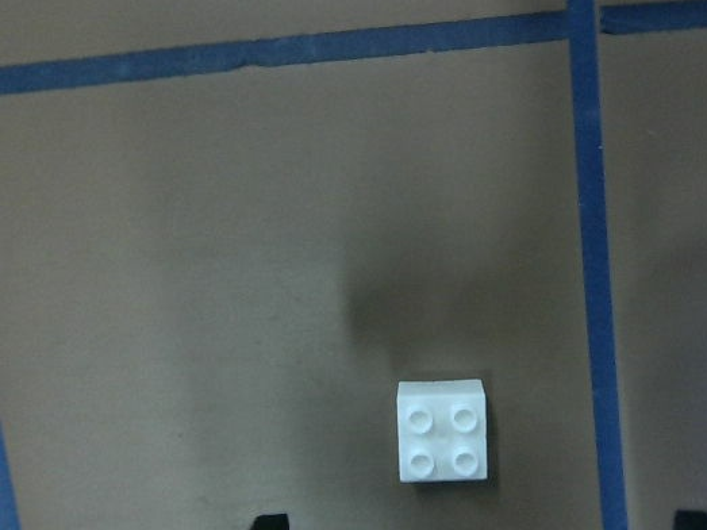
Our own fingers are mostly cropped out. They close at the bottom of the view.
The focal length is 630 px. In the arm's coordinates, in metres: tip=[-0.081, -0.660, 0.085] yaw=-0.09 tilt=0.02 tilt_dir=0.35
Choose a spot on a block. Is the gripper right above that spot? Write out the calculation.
Block: pixel (444, 430)
Where the gripper would land: (468, 434)
Offset right in the picture: about -0.009 m
Offset up in the picture: about 0.001 m
Picture right, in the arm's axes = (cos(yaw), sin(yaw)) = (cos(-0.09), sin(-0.09)) = (0.996, -0.090)
Picture up, in the arm's axes = (-sin(yaw), cos(yaw)) = (0.090, 0.996)
Move = offset right * picture right + offset up * picture up = -0.009 * (0.996, -0.090) + 0.001 * (0.090, 0.996) = (-0.009, 0.002) m
Target = tip + move = (-0.081, -0.660) + (-0.009, 0.002) = (-0.090, -0.658) m
Length of the move = sqrt((-0.009)^2 + 0.002^2) = 0.009 m
Lined up (within 0.02 m)? 0.009 < 0.02, so yes
